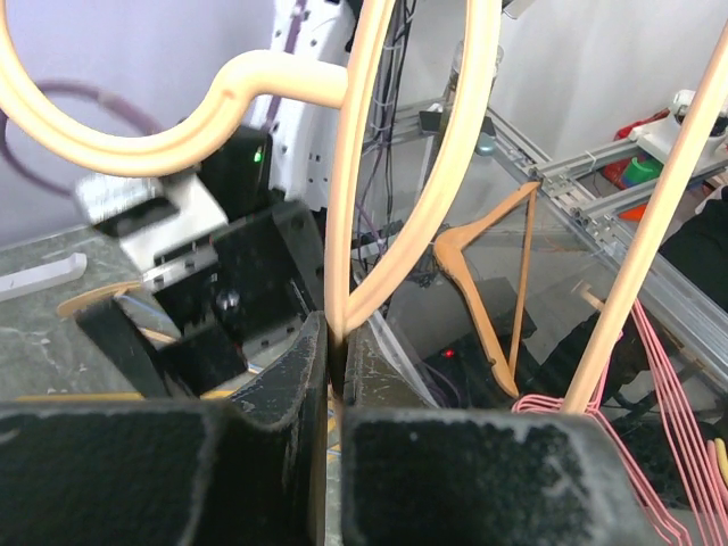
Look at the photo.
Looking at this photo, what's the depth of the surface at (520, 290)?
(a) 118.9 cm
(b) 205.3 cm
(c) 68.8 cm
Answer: (c) 68.8 cm
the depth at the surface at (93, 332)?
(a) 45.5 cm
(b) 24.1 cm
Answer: (b) 24.1 cm
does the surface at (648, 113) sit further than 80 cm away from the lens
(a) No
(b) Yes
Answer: (b) Yes
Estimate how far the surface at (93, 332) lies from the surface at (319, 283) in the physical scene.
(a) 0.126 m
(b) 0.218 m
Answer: (a) 0.126 m
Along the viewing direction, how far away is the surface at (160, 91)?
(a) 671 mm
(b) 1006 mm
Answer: (a) 671 mm
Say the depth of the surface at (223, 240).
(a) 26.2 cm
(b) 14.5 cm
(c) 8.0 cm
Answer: (a) 26.2 cm
